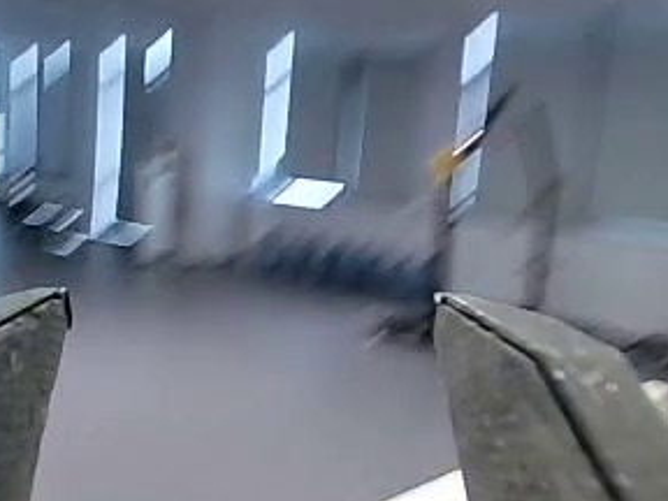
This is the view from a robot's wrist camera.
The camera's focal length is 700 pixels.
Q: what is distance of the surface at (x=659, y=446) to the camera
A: 6.4 centimetres
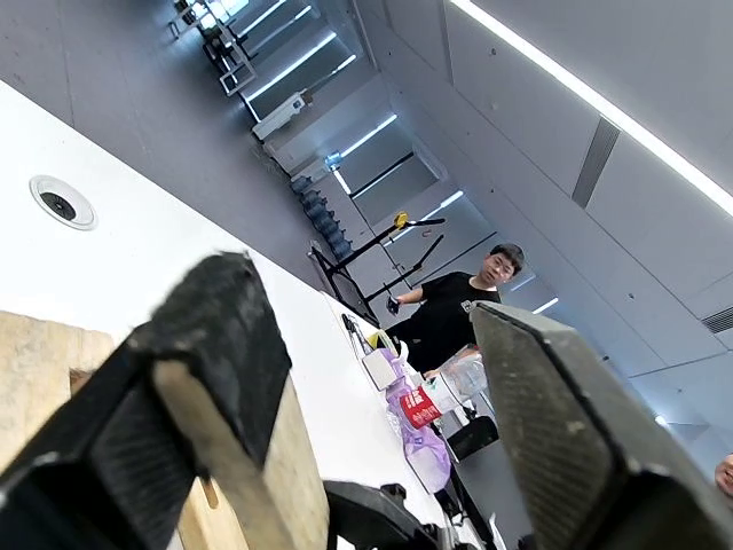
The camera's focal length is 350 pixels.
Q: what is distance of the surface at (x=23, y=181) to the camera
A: 28.3 centimetres
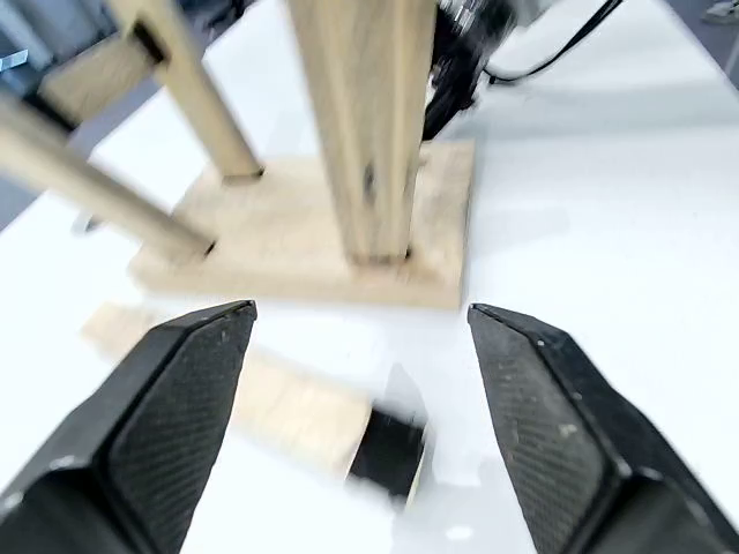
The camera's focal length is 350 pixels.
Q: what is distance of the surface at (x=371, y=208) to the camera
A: 16.5 centimetres
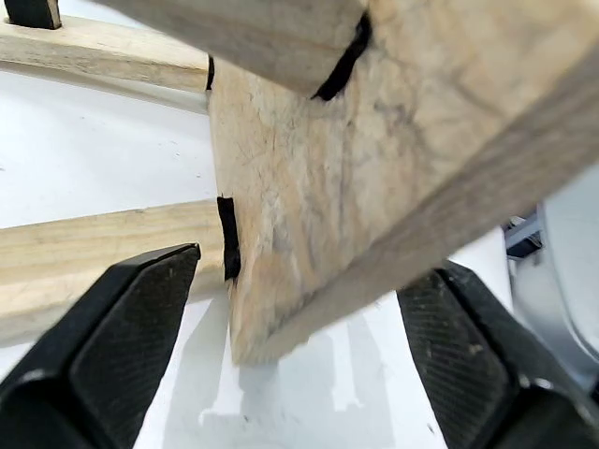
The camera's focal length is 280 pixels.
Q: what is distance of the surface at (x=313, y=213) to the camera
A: 6.2 centimetres
